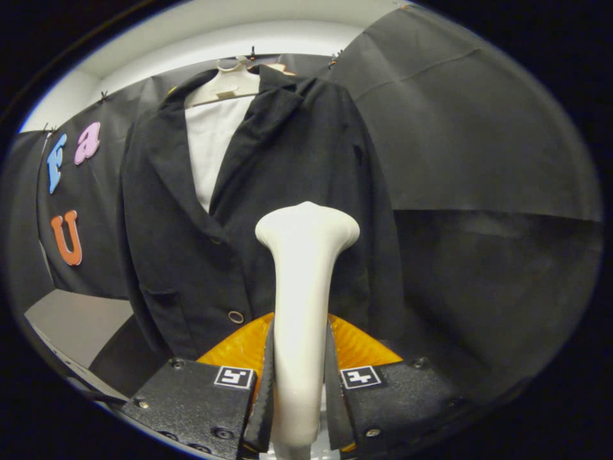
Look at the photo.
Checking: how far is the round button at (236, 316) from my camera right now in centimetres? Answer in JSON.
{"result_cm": 24.0}
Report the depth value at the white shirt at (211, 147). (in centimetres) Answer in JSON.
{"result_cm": 23.4}
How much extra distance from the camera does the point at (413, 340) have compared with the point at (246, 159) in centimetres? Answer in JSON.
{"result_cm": 24.0}
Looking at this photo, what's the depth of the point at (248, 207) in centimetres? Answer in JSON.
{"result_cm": 23.9}
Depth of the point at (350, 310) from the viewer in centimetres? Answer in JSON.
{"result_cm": 25.1}
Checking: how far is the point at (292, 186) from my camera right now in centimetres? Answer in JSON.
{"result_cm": 24.0}
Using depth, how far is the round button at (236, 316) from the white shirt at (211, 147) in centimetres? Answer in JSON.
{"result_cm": 26.3}
